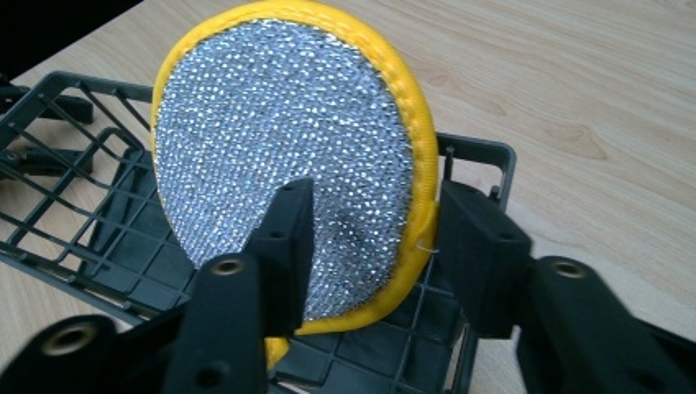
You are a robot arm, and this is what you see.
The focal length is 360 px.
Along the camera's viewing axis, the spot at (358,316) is thirteen centimetres out.
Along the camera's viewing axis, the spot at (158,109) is thirteen centimetres out.
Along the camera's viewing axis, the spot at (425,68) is twenty-eight centimetres out.
